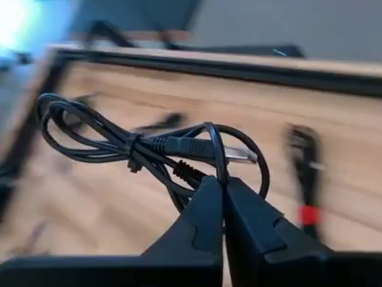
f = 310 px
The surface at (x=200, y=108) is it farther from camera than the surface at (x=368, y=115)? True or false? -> True.
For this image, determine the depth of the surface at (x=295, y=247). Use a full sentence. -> Measured from the camera, the surface at (x=295, y=247) is 2.4 in away.
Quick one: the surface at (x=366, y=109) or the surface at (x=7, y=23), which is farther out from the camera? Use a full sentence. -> Comparing how far the surface at (x=7, y=23) and the surface at (x=366, y=109) are from the camera, the farther is the surface at (x=7, y=23).
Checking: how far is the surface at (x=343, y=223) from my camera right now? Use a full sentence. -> The surface at (x=343, y=223) sits 12.4 in from the camera.
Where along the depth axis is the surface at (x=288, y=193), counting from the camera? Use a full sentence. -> In camera coordinates, the surface at (x=288, y=193) has a depth of 14.1 in.
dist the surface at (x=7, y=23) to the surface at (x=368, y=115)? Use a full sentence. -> Taking depth into account, the surface at (x=7, y=23) and the surface at (x=368, y=115) are 165.9 in apart.
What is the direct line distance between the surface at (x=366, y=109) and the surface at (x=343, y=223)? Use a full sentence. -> The distance of the surface at (x=366, y=109) from the surface at (x=343, y=223) is about 5.0 in.
